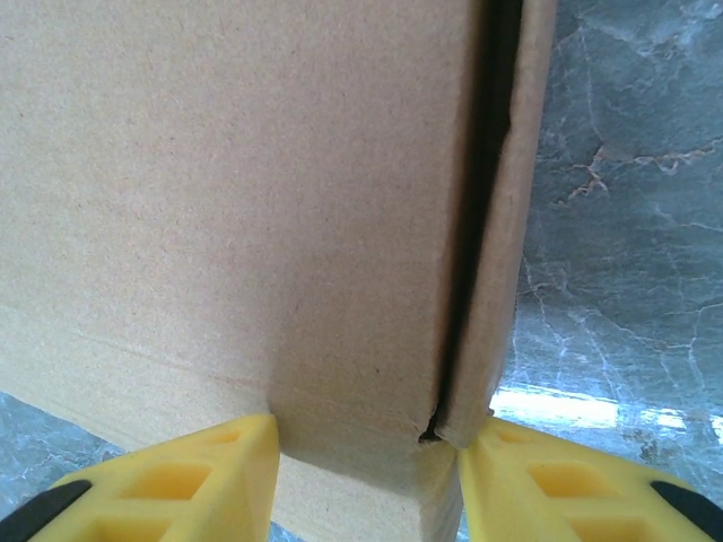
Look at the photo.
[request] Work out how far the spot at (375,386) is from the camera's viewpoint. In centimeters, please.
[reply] ~8.3 centimeters
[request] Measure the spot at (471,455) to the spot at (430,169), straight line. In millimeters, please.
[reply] ~52 millimeters
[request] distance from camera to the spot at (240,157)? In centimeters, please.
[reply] ~8.8 centimeters
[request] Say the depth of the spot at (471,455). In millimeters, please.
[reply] ~81 millimeters
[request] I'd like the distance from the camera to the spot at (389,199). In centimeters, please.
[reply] ~7.5 centimeters
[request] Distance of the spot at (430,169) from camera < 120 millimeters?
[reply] yes
